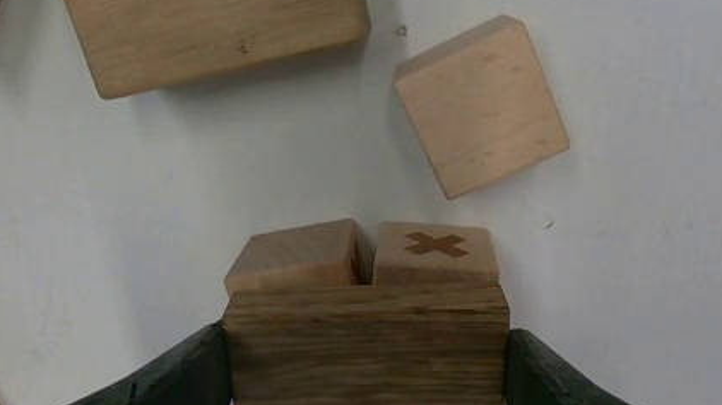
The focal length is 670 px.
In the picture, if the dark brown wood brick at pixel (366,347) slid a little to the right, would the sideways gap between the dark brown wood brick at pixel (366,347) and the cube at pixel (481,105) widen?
no

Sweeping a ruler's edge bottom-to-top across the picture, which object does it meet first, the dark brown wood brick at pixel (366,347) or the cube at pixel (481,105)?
the dark brown wood brick

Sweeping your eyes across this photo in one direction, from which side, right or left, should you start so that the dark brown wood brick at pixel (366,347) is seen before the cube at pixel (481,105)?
left

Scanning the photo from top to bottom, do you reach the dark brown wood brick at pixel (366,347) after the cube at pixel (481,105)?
yes

